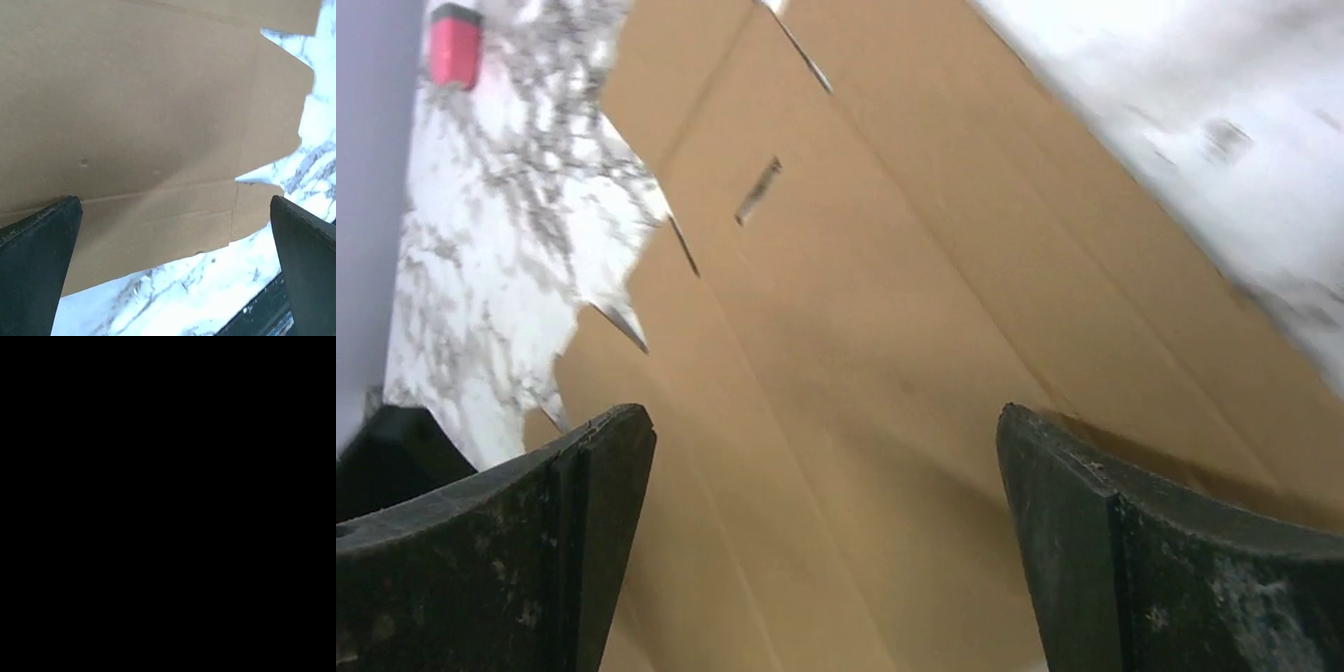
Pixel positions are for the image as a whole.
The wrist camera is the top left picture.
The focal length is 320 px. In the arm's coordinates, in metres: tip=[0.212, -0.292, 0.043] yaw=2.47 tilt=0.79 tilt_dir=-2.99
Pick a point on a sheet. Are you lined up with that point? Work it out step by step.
Sheet: pixel (57, 106)
Going straight down, the gripper lands at: (144, 183)
Gap right in the picture ≈ -0.040 m
Gap up in the picture ≈ 0.044 m
Picture right, in the arm's axes = (cos(yaw), sin(yaw)) = (cos(2.47), sin(2.47)) = (-0.783, 0.622)
Picture up, in the arm's axes = (-sin(yaw), cos(yaw)) = (-0.622, -0.783)
Move = gap right × picture right + gap up × picture up = -0.040 × (-0.783, 0.622) + 0.044 × (-0.622, -0.783) = (0.004, -0.059) m
Goal = tip + move = (0.212, -0.292) + (0.004, -0.059) = (0.216, -0.351) m
Distance to move = √(0.004² + (-0.059)²) = 0.059 m
Lined up (within 0.02 m)? 0.059 ≥ 0.02, so no
